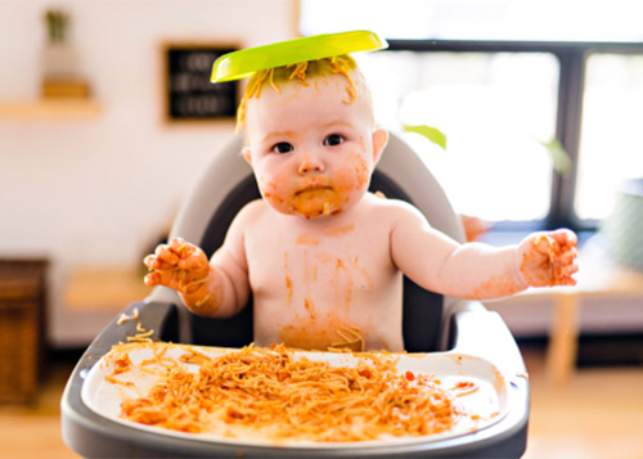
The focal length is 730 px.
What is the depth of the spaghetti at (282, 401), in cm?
72.4
